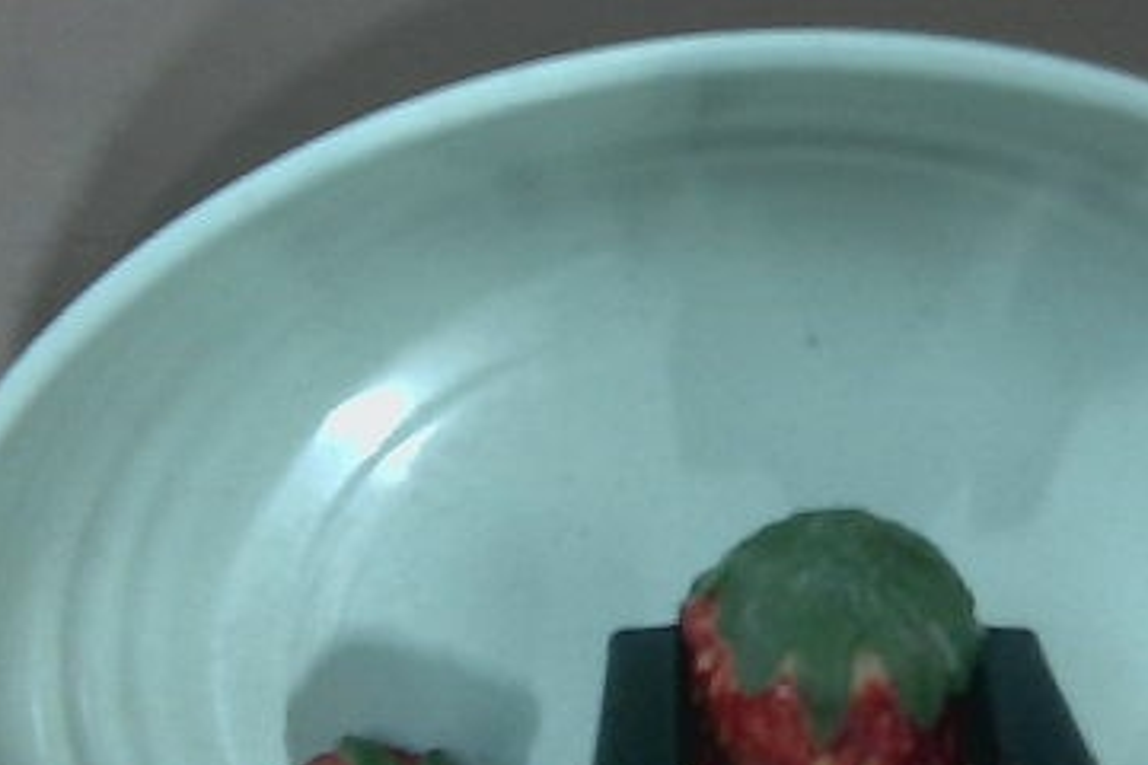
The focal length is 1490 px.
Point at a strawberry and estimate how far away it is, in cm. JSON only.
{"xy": [833, 626], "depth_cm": 14.0}
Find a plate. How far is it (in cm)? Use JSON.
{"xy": [416, 419], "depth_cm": 16.1}
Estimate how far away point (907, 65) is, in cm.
12.9
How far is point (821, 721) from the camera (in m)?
0.138
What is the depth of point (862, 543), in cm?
14.5
